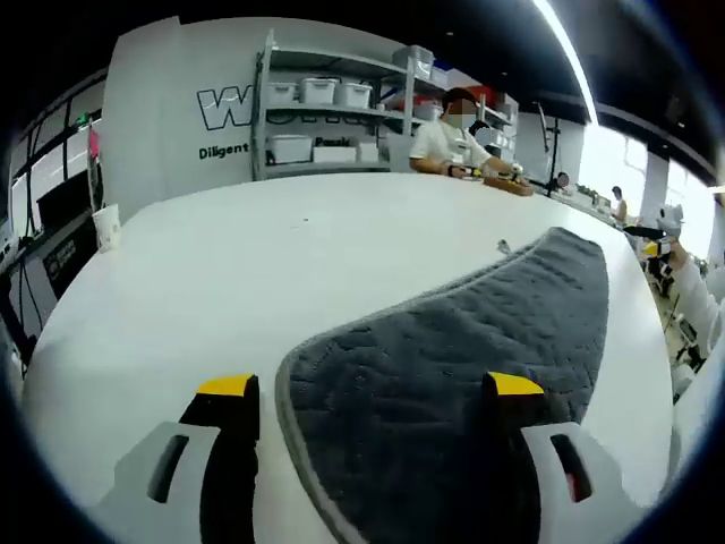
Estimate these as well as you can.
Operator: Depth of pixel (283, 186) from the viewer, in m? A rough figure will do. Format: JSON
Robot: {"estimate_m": 0.72}
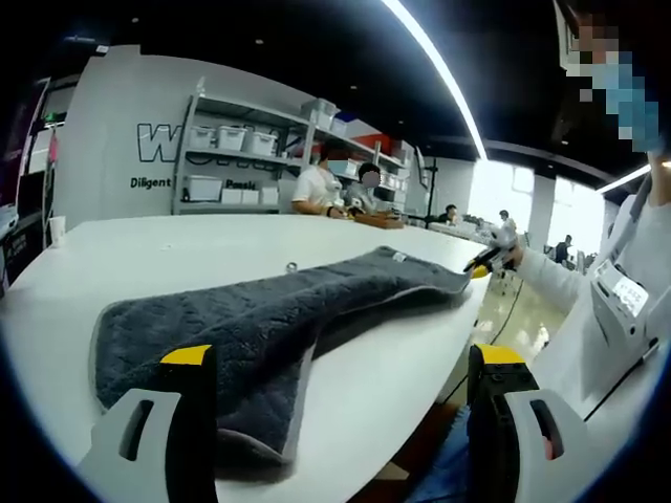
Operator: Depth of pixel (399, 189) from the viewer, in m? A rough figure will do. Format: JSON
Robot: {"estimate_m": 4.70}
